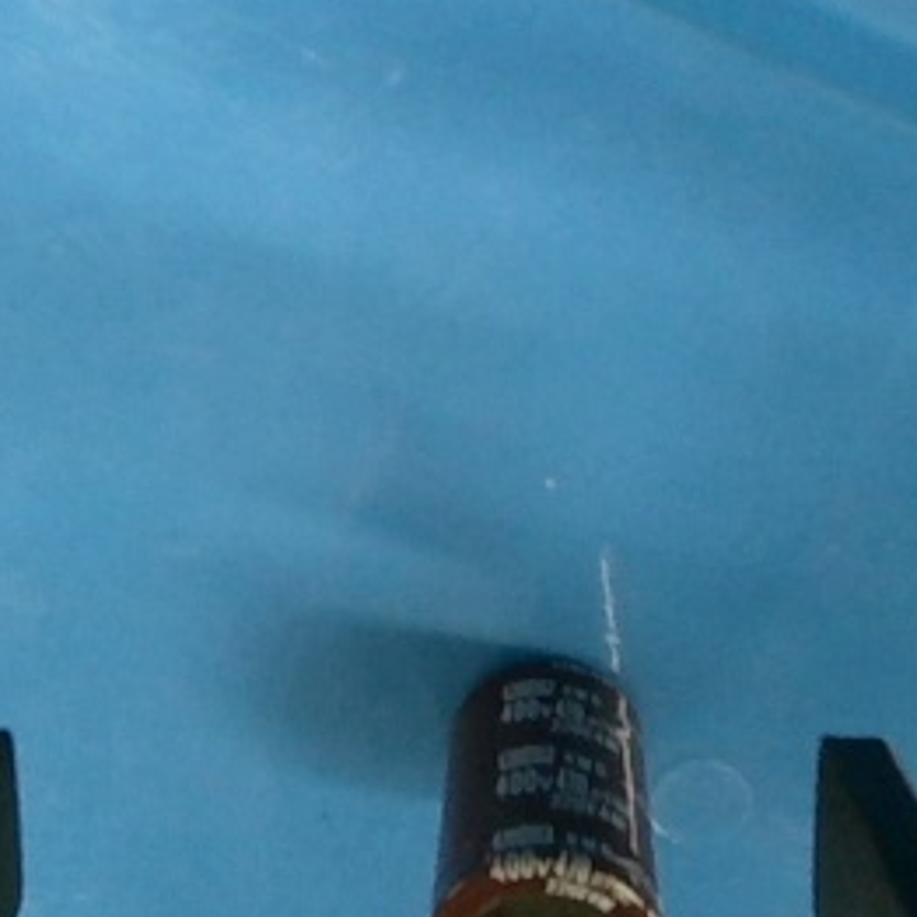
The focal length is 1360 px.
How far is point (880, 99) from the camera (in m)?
0.18
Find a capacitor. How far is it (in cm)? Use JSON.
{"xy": [554, 852], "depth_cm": 16.7}
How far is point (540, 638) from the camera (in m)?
0.21
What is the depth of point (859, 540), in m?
0.20
